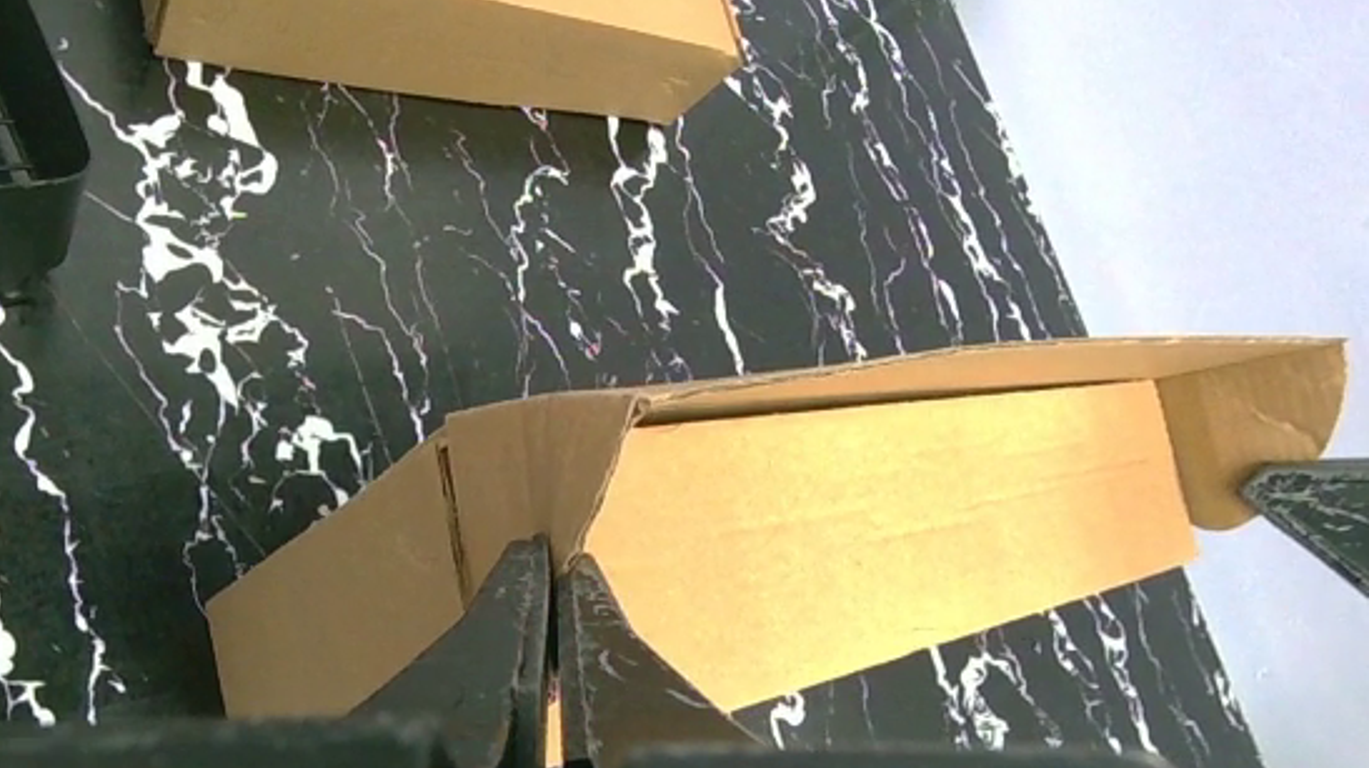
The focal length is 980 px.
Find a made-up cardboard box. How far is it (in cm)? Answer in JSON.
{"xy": [794, 529], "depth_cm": 21.1}
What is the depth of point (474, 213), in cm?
43.0
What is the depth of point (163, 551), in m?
0.318
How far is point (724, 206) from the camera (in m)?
0.520
